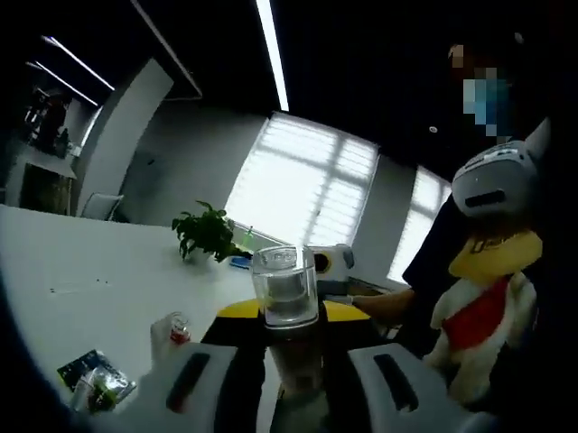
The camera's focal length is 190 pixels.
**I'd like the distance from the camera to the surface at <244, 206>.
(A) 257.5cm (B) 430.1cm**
A

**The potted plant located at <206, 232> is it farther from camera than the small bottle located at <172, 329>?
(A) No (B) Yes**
B

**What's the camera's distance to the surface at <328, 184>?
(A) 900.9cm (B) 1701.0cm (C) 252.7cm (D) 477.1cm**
C

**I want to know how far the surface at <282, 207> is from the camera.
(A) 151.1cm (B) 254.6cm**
B

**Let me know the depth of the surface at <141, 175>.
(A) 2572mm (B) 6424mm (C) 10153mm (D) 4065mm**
A

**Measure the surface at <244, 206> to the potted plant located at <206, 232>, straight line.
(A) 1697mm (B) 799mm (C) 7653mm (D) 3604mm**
A

